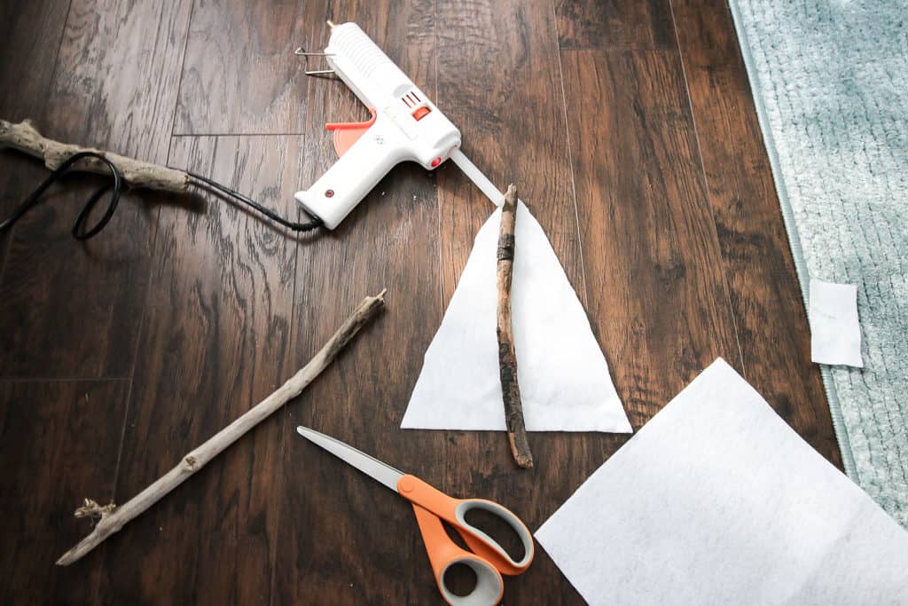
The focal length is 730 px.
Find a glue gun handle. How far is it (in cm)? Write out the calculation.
Position in the image: (352, 176)
Edge pixels: (313, 215), (394, 134)
Apparent span = √((394 − 313)² + (215 − 134)²) = 115 px
True span ≈ 10.2 cm
Depth = focal length × true span ÷ apparent span = 730 × 10.2 ÷ 115 = 64.7 cm
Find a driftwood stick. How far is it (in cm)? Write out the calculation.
Position in the image: (220, 438)
Edge pixels: (59, 563), (383, 304)
Apparent span = √((383 − 59)² + (563 − 304)²) = 415 px
True span ≈ 33.3 cm
Depth = focal length × true span ÷ apparent span = 730 × 33.3 ÷ 415 = 58.6 cm
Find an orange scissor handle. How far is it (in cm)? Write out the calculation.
Position in the image: (465, 527)
Edge pixels: (398, 480), (532, 560)
Apparent span = √((532 − 398)² + (560 − 480)²) = 156 px
True span ≈ 12.1 cm
Depth = focal length × true span ÷ apparent span = 730 × 12.1 ÷ 156 = 56.6 cm
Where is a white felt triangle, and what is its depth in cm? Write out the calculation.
Position in the image: (536, 344)
Edge pixels: (498, 210), (528, 429)
Apparent span = √((528 − 498)² + (429 − 210)²) = 221 px
True span ≈ 19.2 cm
Depth = focal length × true span ÷ apparent span = 730 × 19.2 ÷ 221 = 63.4 cm
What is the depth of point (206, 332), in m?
0.631
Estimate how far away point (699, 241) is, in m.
0.677
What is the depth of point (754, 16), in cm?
76.5
